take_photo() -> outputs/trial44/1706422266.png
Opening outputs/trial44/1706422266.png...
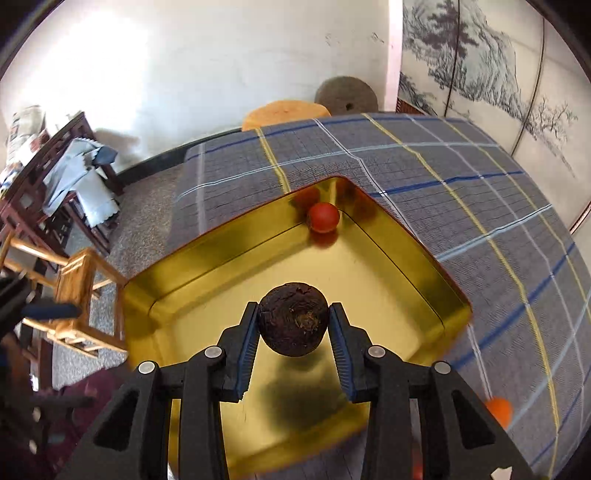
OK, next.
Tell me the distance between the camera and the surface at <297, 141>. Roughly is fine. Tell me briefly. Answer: It's about 337 mm away.
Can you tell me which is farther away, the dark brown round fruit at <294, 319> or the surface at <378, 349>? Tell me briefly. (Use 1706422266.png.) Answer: It would be the dark brown round fruit at <294, 319>.
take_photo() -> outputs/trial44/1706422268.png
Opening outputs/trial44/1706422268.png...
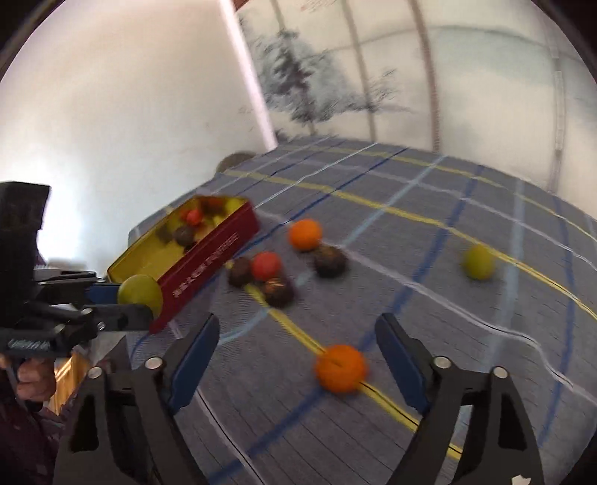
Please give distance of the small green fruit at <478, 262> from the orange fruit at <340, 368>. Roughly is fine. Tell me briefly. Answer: roughly 164 mm
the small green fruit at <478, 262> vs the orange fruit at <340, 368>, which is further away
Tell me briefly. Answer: The small green fruit, by depth.
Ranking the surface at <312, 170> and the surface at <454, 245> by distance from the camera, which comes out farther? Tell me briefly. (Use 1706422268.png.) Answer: The surface at <312, 170> is farther.
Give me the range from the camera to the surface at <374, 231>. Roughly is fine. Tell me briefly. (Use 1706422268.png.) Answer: Around 288 mm.
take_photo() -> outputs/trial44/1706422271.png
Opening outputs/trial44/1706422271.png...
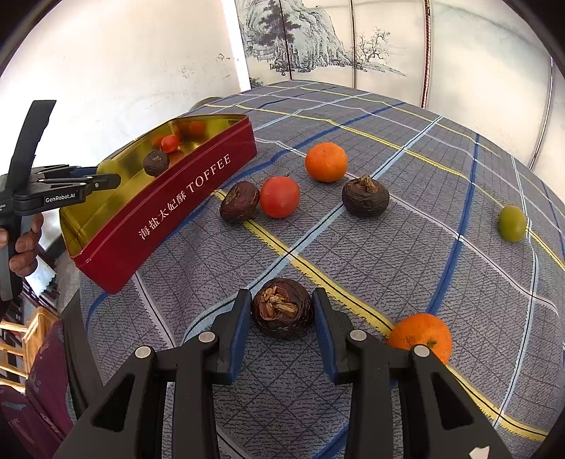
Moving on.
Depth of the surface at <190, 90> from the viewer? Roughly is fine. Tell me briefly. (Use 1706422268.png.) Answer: Estimated at 1278 mm.
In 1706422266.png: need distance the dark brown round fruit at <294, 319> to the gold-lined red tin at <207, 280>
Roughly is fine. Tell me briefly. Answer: About 134 mm, straight-line.
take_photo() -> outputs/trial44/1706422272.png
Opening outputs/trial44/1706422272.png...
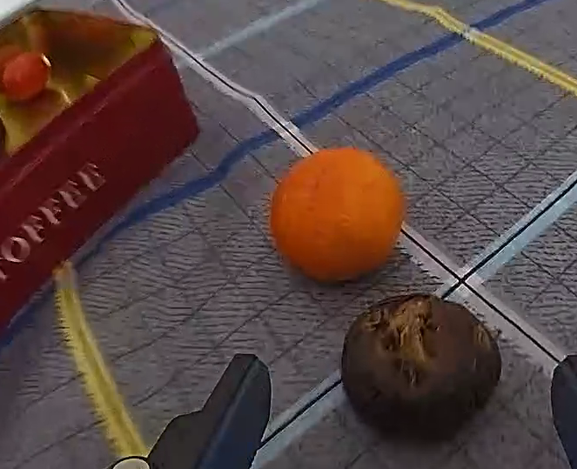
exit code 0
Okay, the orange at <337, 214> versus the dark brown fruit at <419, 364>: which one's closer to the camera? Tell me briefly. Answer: The dark brown fruit is the nearer one.
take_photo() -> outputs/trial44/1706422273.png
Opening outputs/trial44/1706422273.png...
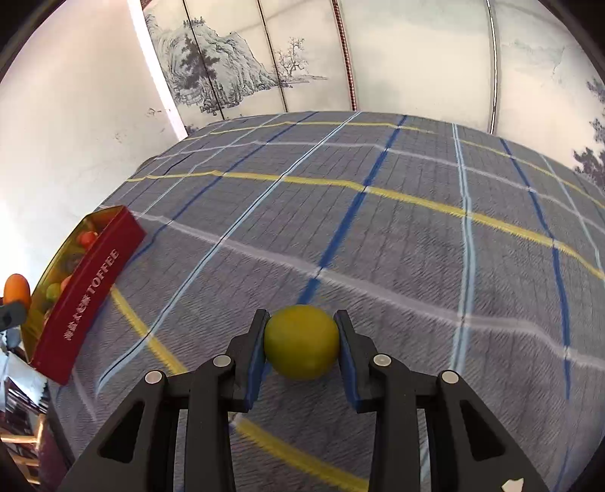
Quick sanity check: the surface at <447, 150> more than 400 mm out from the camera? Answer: No.
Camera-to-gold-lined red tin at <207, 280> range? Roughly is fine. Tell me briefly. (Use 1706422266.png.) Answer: It's 211 mm away.
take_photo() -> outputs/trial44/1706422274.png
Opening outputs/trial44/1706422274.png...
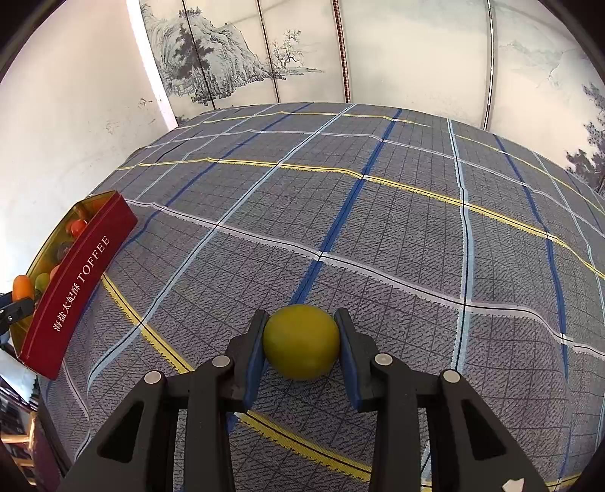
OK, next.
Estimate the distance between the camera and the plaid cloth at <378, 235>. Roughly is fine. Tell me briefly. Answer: Its depth is about 165 mm.
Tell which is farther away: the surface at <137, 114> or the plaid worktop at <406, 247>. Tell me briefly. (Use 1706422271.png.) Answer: That would be the surface at <137, 114>.
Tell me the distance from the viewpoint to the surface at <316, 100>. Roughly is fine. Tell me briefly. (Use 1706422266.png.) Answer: 1273 mm from the camera.
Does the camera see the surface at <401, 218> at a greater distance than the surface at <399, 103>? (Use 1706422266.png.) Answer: No.
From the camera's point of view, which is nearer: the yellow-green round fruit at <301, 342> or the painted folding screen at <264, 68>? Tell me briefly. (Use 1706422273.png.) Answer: The yellow-green round fruit.
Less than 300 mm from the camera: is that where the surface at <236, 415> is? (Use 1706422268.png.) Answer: Yes.
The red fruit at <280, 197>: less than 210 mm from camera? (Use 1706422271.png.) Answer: Yes.
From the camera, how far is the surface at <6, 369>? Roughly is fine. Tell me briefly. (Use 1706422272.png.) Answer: The camera is 177 mm from the surface at <6, 369>.
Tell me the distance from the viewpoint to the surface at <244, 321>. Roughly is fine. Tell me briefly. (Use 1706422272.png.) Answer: The camera is 165 mm from the surface at <244, 321>.
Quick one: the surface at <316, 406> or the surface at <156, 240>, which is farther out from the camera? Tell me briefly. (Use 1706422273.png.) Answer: Farther: the surface at <156, 240>
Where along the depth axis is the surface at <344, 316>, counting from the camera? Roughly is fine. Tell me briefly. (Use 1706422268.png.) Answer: Roughly 205 mm.
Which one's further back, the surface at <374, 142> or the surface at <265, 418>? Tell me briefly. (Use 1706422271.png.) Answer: That's the surface at <374, 142>.
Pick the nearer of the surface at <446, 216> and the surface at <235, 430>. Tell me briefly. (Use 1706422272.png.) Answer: That's the surface at <235, 430>.
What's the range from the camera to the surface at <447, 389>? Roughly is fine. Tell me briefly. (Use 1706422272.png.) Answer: Roughly 114 mm.
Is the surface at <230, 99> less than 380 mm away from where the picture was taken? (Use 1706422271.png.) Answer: No.
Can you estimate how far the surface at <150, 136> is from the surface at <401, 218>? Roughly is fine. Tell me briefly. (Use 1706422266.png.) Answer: 1729 mm
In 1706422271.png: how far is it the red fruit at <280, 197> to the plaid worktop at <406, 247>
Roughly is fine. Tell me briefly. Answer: It's about 103 mm.
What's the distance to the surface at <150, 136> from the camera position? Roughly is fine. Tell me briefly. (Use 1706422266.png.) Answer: Estimated at 1249 mm.
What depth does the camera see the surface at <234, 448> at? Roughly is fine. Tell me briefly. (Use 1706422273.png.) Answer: I'd estimate 91 mm.
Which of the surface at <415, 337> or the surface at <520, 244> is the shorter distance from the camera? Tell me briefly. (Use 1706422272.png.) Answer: The surface at <415, 337> is closer to the camera.
